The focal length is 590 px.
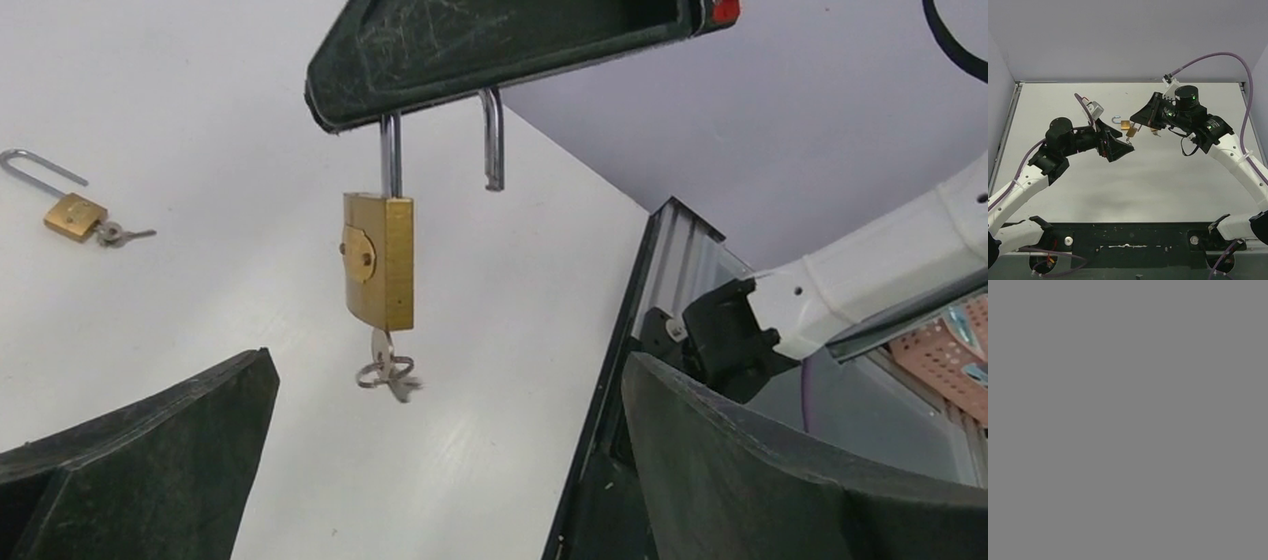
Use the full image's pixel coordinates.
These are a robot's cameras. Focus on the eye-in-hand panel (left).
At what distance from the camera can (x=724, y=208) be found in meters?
0.778

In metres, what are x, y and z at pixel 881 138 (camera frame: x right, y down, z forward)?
(0.423, -0.154, 0.663)

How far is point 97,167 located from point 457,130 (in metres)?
0.357

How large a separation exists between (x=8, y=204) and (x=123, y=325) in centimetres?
11.5

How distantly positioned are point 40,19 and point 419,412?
44.7 cm

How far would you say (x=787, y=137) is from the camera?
695 millimetres

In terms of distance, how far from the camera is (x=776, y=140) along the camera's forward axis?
0.702 m

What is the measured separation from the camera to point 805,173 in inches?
28.14

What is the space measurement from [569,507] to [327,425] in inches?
8.11

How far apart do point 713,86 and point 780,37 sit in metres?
0.081

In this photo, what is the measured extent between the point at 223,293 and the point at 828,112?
2.114ft

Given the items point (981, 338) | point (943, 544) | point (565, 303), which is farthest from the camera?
point (981, 338)

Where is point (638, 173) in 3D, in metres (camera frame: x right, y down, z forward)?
(0.187, -0.139, 0.785)

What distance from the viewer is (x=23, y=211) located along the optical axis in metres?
0.384

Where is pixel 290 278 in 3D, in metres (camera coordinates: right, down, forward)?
(-0.160, -0.001, 0.459)

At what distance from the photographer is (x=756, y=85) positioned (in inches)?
26.43

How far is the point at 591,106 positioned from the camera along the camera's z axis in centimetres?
74.8

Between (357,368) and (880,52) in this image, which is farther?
(880,52)

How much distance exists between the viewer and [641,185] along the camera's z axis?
0.795 metres

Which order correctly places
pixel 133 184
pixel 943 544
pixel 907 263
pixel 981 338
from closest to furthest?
pixel 943 544 → pixel 907 263 → pixel 133 184 → pixel 981 338

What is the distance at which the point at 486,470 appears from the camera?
17.88 inches

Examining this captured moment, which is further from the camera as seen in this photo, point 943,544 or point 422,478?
point 422,478

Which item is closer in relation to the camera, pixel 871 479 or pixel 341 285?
pixel 871 479
